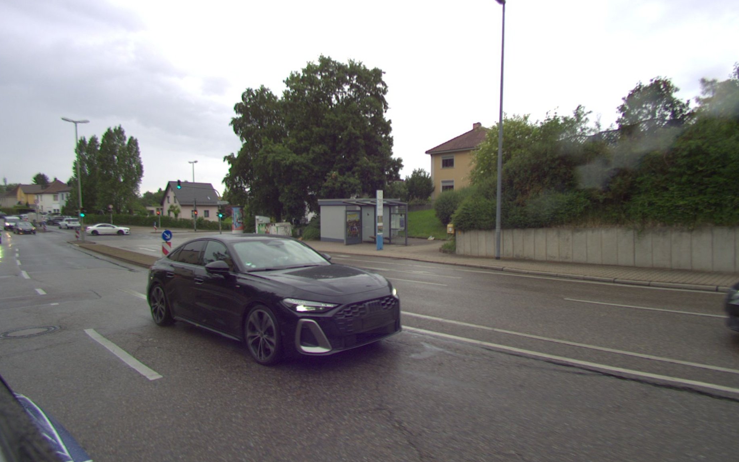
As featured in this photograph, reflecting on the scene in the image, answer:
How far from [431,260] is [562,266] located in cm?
630

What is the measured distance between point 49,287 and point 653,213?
18.2 meters

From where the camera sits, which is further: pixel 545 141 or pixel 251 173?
pixel 251 173

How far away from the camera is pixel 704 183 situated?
452 inches

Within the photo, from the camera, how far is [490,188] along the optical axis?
17988 millimetres

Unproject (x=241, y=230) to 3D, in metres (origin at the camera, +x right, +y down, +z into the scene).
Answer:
(-14.50, -0.03, 45.21)

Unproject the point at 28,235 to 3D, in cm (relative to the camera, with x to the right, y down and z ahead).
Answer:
(-4248, 49, 4959)

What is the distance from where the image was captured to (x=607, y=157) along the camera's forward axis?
13412 mm

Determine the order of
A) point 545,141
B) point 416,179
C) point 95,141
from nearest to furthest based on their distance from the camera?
1. point 545,141
2. point 416,179
3. point 95,141

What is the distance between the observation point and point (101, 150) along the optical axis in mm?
69294

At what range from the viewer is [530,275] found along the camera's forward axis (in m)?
13.5

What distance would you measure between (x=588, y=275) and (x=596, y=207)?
2.77 metres

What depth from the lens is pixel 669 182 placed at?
12324mm

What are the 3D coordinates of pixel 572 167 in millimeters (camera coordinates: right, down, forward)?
(7635, -2303, 15022)

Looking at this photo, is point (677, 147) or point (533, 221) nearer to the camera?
point (677, 147)

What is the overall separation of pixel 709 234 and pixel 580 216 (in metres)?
3.70

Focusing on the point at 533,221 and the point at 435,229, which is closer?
the point at 533,221

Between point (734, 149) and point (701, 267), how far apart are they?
3.29 meters

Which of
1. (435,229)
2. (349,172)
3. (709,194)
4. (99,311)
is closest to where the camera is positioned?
(99,311)

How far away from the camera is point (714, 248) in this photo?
11.4 m

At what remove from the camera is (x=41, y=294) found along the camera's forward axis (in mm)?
9936

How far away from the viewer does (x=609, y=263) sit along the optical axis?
1356cm

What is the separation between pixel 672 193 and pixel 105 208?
263 ft
